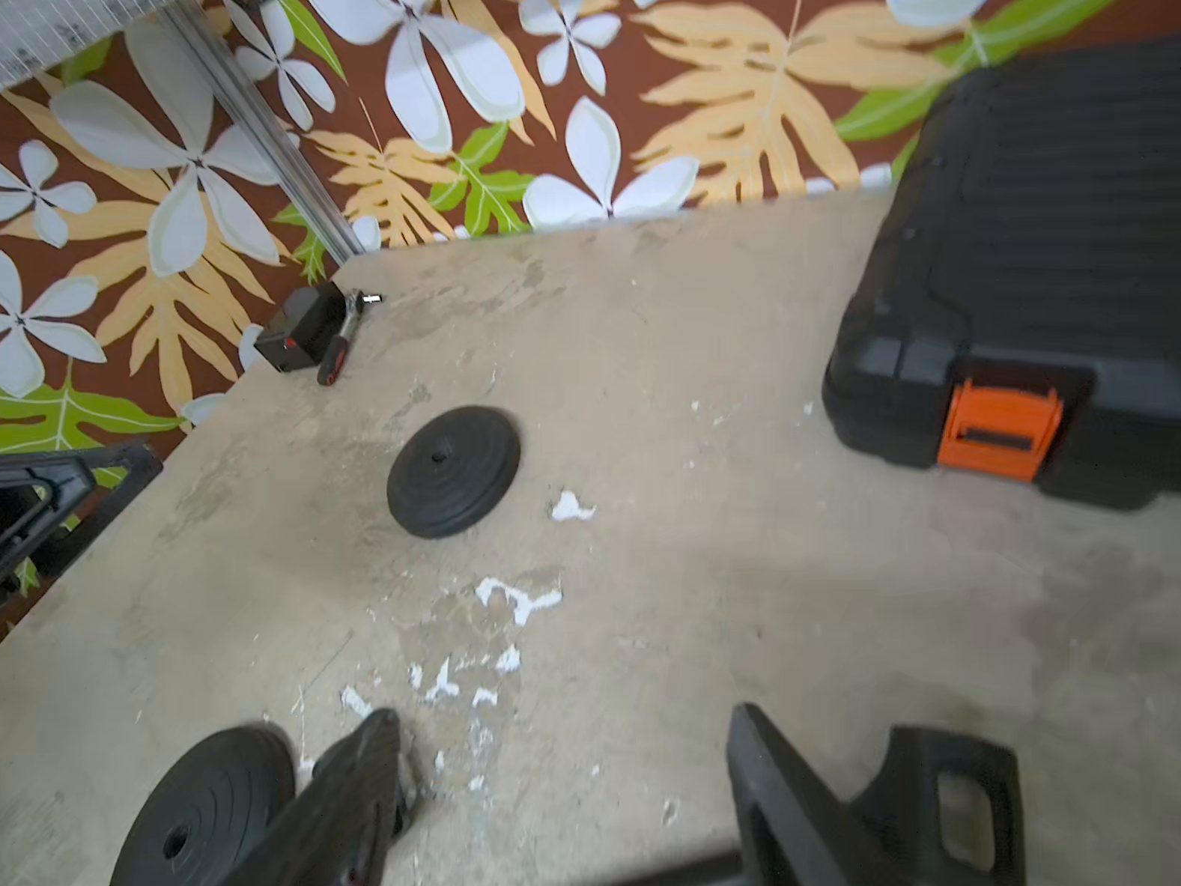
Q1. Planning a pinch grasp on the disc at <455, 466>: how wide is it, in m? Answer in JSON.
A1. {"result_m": 0.109}

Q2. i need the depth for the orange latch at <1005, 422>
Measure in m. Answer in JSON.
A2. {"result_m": 0.214}

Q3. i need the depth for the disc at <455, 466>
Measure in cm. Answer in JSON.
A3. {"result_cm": 37.7}

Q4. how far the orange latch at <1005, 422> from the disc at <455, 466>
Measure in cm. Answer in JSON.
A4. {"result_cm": 31.3}

